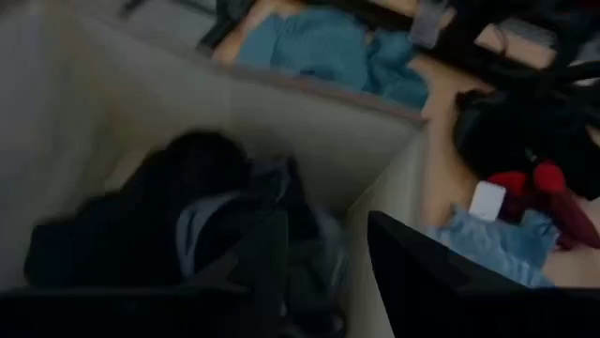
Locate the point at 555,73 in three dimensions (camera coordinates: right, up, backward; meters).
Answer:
(0.427, 0.166, -0.507)

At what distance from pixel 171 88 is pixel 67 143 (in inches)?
4.42

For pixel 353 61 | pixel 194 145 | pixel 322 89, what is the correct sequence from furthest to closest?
pixel 353 61
pixel 194 145
pixel 322 89

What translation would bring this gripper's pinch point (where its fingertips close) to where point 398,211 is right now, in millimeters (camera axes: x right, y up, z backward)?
(55, -8, -97)

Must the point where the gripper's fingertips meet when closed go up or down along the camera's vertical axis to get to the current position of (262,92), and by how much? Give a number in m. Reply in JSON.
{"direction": "up", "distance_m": 0.072}

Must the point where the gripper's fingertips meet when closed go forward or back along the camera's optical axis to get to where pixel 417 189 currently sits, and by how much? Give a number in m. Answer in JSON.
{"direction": "forward", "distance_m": 0.082}

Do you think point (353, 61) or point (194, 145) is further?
point (353, 61)

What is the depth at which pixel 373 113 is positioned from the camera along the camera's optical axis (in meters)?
0.198

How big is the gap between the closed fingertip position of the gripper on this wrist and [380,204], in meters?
0.142

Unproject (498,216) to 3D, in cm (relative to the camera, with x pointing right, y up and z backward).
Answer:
(26.6, -6.0, -40.8)

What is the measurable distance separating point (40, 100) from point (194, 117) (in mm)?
111

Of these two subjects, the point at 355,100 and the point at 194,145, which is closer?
the point at 355,100

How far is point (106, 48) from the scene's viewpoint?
22.5 cm

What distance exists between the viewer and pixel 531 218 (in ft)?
1.285

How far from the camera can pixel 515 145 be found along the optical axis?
432mm

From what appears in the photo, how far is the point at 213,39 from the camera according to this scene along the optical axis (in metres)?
0.471

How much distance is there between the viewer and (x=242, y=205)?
0.717 feet

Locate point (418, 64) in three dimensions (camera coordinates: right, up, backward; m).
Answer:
(0.204, 0.189, -0.531)

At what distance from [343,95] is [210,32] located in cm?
37.3

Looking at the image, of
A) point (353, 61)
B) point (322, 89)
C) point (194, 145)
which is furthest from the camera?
point (353, 61)

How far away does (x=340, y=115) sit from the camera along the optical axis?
8.03 inches

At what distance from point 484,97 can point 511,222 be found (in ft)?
0.687

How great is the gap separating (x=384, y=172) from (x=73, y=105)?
268 mm

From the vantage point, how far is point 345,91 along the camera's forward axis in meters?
0.198

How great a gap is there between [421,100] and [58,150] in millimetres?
404

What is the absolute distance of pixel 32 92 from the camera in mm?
219

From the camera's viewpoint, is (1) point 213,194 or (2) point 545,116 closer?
(1) point 213,194
